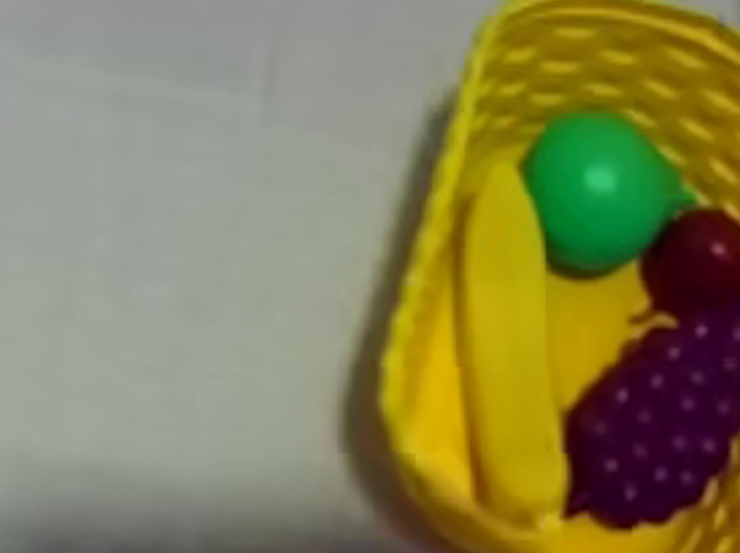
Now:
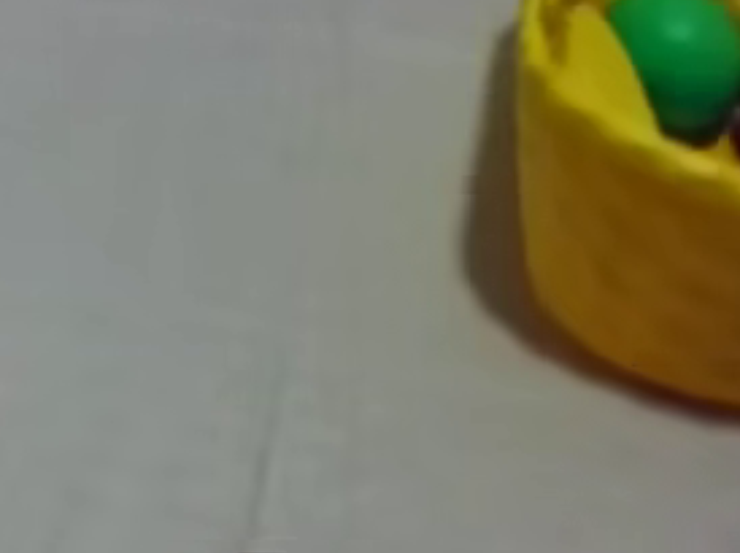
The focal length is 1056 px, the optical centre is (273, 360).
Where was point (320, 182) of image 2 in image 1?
[222, 323]
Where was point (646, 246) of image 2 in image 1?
[470, 534]
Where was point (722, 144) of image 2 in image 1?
[621, 276]
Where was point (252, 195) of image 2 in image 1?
[158, 339]
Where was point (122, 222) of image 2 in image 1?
[40, 370]
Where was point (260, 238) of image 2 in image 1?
[161, 393]
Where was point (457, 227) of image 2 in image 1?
[343, 379]
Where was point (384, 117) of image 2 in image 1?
[294, 236]
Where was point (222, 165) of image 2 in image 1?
[133, 303]
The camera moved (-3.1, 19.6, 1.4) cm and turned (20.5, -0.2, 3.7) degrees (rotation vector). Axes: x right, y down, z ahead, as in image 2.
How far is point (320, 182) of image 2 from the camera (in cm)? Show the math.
Match in image 1: (222, 323)
Lens distortion: small
Without the rotation = (222, 323) rotated by (-20.5, 0.2, -3.7) degrees = (233, 716)
Parallax in y = 716 - 182 = 534 px
Pixels from centre = 716 - 360 = 356 px
Depth = (focal length * move down - pixels from centre * move ahead) / parallax = (1056 * 19.6 - 356 * 1.4) / 534 = (20697.6 - 498.4) / 534 = 20199.2 / 534 = 37.8 cm
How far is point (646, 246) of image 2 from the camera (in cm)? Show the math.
Match in image 1: (470, 534)
Lens distortion: too large to triangulate
Depth: about 27.8 cm
